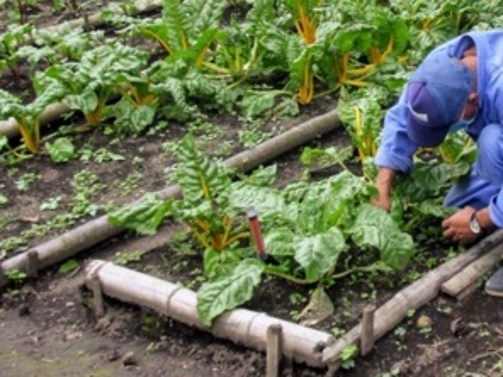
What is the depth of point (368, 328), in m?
3.857
